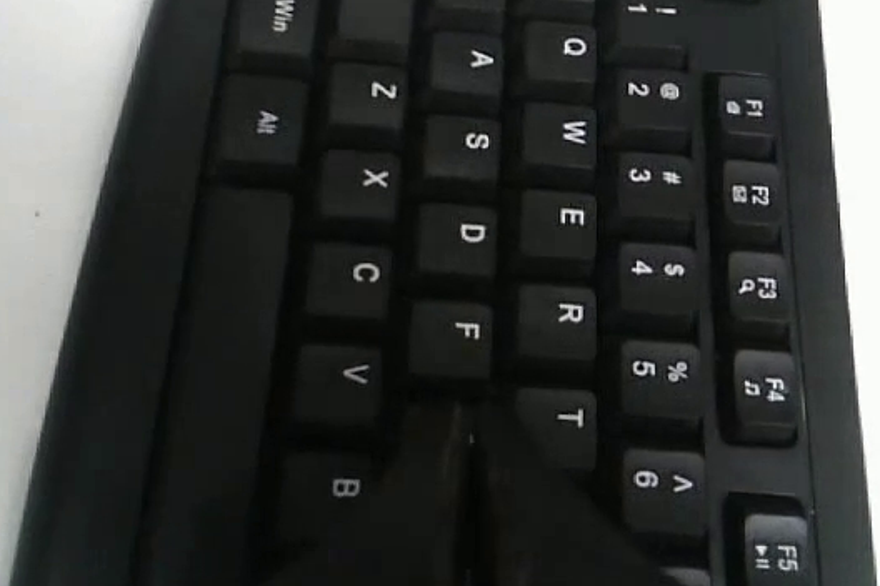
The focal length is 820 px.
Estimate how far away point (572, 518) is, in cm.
8.3
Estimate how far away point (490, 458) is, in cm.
9.7
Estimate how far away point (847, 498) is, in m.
0.14
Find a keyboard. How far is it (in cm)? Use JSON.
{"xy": [464, 155], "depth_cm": 15.7}
